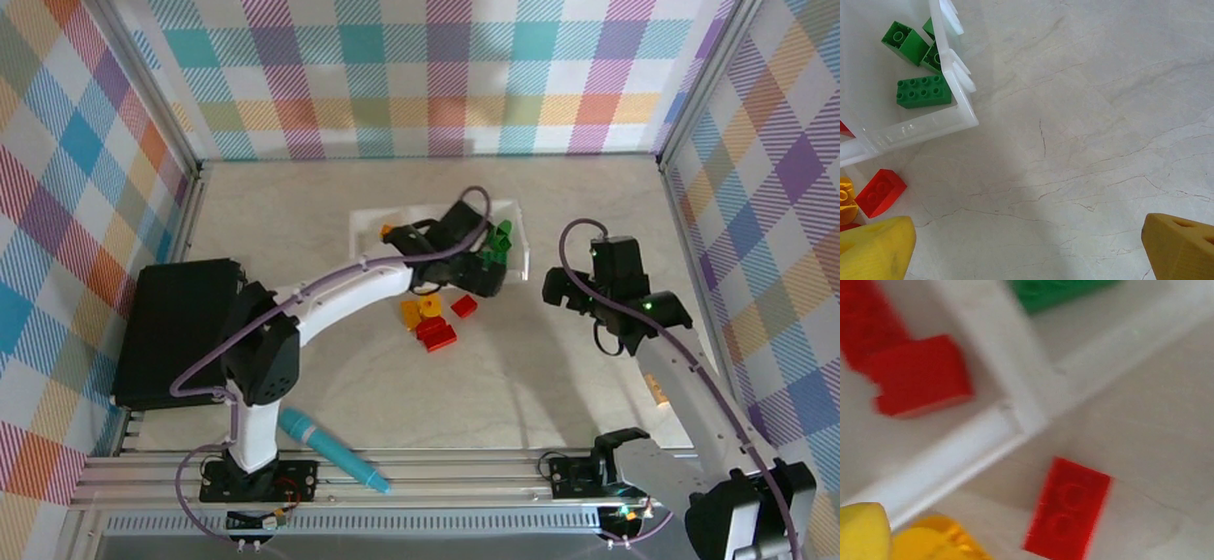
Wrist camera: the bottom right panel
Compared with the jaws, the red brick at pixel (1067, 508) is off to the left.
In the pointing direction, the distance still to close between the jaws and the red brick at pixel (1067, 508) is 9cm.
